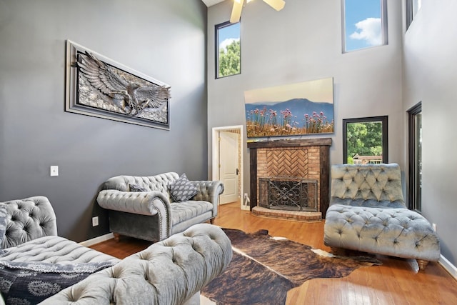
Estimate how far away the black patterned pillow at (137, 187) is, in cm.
302.1
